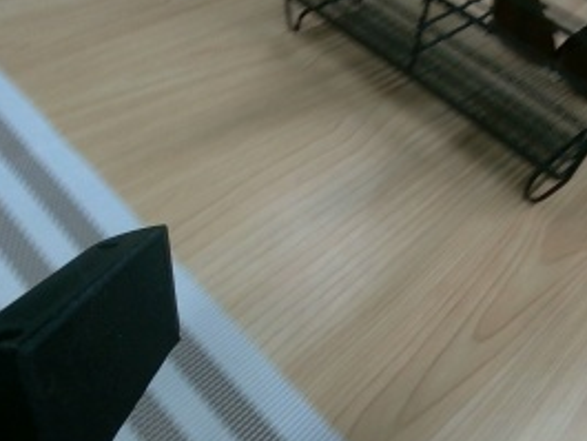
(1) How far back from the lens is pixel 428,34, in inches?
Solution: Somewhere near 12.7 inches.
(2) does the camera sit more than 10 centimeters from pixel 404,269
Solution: Yes
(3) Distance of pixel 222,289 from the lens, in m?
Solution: It's roughly 0.200 meters from the lens.
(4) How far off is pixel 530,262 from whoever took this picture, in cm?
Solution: Looks like 21.4 centimeters.
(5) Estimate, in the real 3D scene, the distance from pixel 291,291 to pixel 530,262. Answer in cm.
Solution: 11.4 centimeters
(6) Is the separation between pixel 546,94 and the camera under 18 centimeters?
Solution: No
